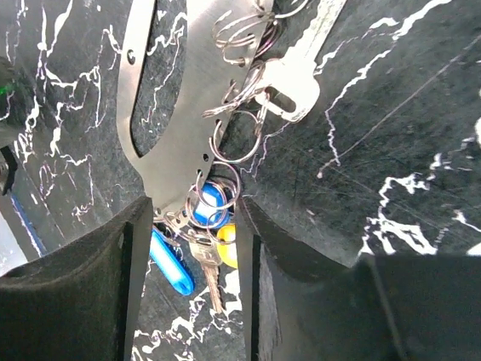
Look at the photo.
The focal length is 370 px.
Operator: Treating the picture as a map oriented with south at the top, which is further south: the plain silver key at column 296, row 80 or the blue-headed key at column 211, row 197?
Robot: the plain silver key
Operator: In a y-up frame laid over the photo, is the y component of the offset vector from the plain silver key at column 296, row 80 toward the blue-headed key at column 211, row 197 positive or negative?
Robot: negative
